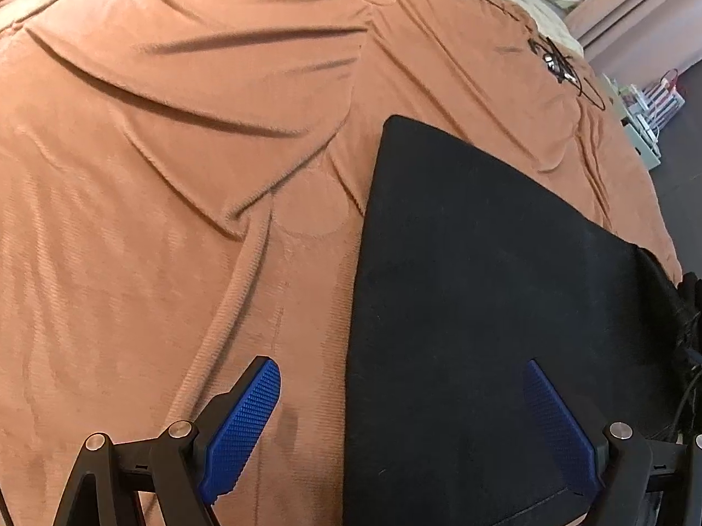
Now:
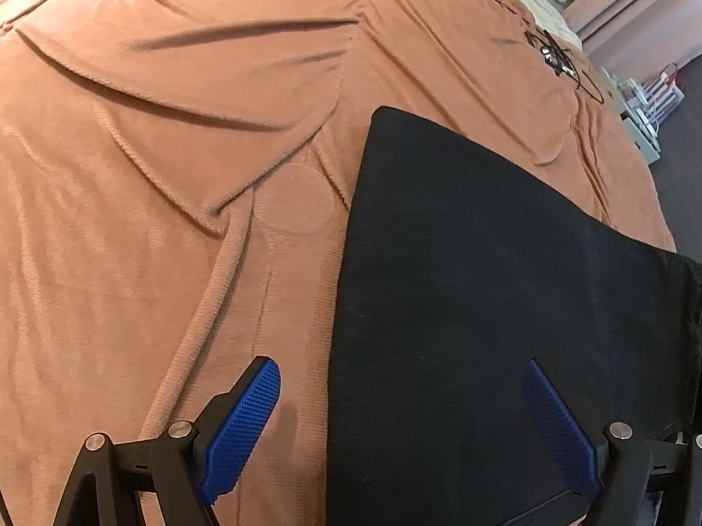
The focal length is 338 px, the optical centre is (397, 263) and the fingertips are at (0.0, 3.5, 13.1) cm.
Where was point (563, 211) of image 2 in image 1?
[564, 216]
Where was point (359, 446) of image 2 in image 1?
[372, 442]
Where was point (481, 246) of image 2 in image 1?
[487, 250]
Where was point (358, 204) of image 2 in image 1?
[372, 210]
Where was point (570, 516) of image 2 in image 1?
[571, 515]
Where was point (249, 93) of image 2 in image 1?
[263, 99]
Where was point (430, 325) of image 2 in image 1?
[439, 325]
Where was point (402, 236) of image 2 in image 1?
[414, 240]
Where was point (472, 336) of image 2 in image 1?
[478, 336]
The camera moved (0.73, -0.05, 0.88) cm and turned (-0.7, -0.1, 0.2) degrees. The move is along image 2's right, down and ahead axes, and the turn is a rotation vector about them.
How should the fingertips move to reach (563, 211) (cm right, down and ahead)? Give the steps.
In image 1: (564, 216)
Lens distortion: too large to triangulate
Depth ~ 28.6 cm
Right of the camera ~ 15.5 cm
Down from the camera ~ -4.9 cm
From the fingertips = (right, down, depth) - fingertips = (15.5, -4.9, 28.6) - (0.0, 3.5, 13.1) = (15.5, -8.4, 15.5) cm
If I closed now, would that point be between the fingertips? no
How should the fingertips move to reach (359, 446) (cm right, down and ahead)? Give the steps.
In image 1: (372, 442)
Lens distortion: too large to triangulate
Depth ~ 14.2 cm
Right of the camera ~ -1.8 cm
Down from the camera ~ 8.6 cm
From the fingertips = (right, down, depth) - fingertips = (-1.8, 8.6, 14.2) - (0.0, 3.5, 13.1) = (-1.8, 5.1, 1.1) cm
If I closed now, would that point be between the fingertips? no
